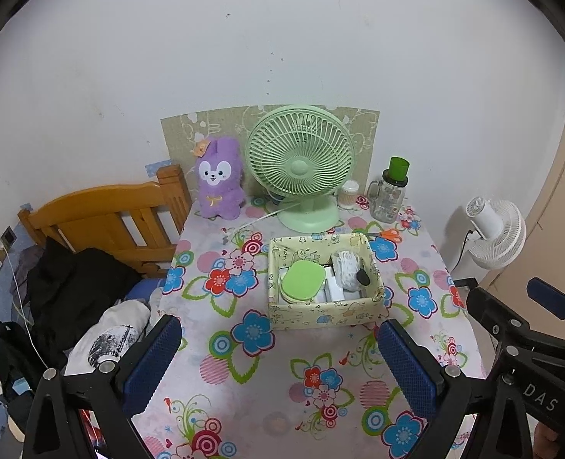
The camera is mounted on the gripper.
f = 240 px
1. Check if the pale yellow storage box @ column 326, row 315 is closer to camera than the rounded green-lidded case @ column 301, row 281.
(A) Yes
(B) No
A
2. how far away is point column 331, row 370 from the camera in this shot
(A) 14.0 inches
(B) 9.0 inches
A
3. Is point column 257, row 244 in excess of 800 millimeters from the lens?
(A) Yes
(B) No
B
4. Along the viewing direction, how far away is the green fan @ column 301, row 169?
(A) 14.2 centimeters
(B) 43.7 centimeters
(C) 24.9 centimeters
B
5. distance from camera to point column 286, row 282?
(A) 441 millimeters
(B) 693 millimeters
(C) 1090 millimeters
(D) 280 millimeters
A
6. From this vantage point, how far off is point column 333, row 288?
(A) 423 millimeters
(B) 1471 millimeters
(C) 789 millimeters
A
